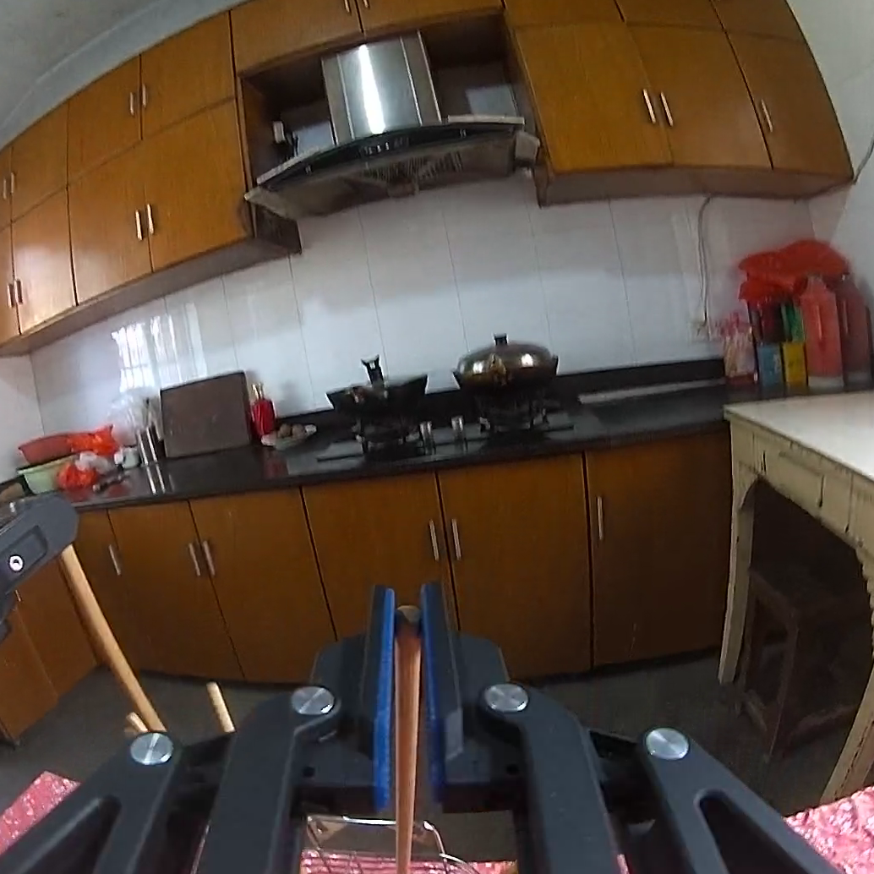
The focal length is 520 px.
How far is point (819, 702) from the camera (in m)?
0.85
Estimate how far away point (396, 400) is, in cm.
146.6
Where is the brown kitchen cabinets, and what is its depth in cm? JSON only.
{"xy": [374, 564], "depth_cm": 138.6}
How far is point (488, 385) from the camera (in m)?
1.41
